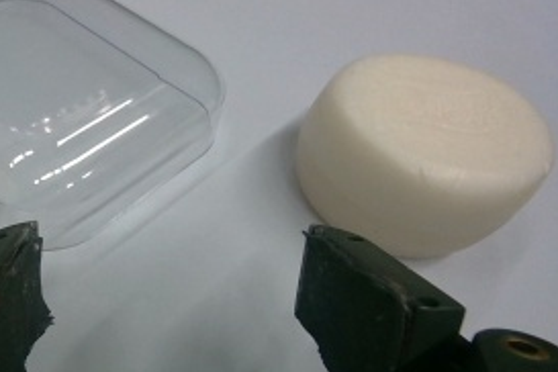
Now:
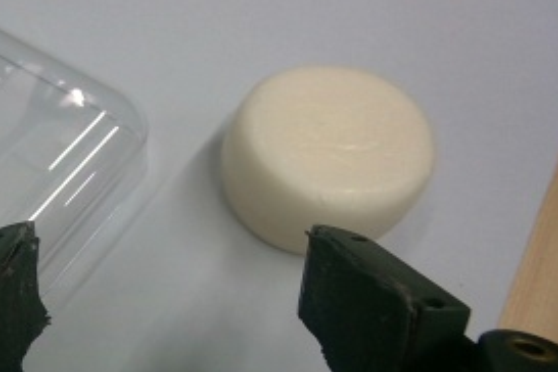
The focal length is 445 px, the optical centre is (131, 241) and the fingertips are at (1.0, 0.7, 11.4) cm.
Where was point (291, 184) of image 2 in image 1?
[386, 153]
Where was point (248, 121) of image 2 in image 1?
[340, 89]
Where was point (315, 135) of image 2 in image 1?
[417, 112]
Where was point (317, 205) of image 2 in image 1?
[417, 177]
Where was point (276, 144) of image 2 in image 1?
[372, 112]
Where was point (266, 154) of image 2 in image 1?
[359, 120]
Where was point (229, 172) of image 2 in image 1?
[308, 146]
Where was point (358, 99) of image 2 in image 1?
[466, 87]
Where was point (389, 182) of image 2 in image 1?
[503, 167]
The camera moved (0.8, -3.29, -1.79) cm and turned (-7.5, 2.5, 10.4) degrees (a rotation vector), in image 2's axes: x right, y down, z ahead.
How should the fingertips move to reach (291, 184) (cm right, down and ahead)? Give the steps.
Same point in image 1: (386, 153)
Lens distortion: small
With the camera's turn undone = (386, 153) rotated by (7.5, -2.5, -10.4) degrees = (345, 49)
Disparity in y = 49 - 184 = -135 px
Pixels from centre = 49 - 241 = -192 px
Depth = (focal length * move down - pixels from centre * move ahead) / disparity = (445 * (-3.29) - (-192) * (-1.79)) / (-135) = (-1464.05 - 343.68) / (-135) = -1807.73 / (-135) = 13.4 cm
Right of the camera = (x - centre x) * depth / focal length = (291 - 131) * 13.4 / 445 = 4.8 cm
Down from the camera = (y - centre y) * depth / focal length = (184 - 241) * 13.4 / 445 = -1.7 cm
Offset = (right, down, depth) - fingertips = (4.8, -1.7, 13.4) - (1.0, 0.7, 11.4) = (3.8, -2.4, 2.0) cm
Would closing now pinch that exact spot? no
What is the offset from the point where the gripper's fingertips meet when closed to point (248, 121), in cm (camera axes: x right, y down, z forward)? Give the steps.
Same point in image 1: (340, 89)
Lens distortion: small
With the camera's turn undone = (340, 89) rotated by (7.5, -2.5, -10.4) degrees = (291, -12)
Disparity in y = -12 - 121 = -133 px
Pixels from centre = -12 - 241 = -253 px
Depth = (focal length * move down - pixels from centre * move ahead) / disparity = (445 * (-3.29) - (-253) * (-1.79)) / (-133) = (-1464.05 - 452.87) / (-133) = -1916.92 / (-133) = 14.4 cm
Right of the camera = (x - centre x) * depth / focal length = (248 - 131) * 14.4 / 445 = 3.8 cm
Down from the camera = (y - centre y) * depth / focal length = (121 - 241) * 14.4 / 445 = -3.9 cm
Offset = (right, down, depth) - fingertips = (3.8, -3.9, 14.4) - (1.0, 0.7, 11.4) = (2.8, -4.6, 3.0) cm
Would closing now pinch that exact spot? no
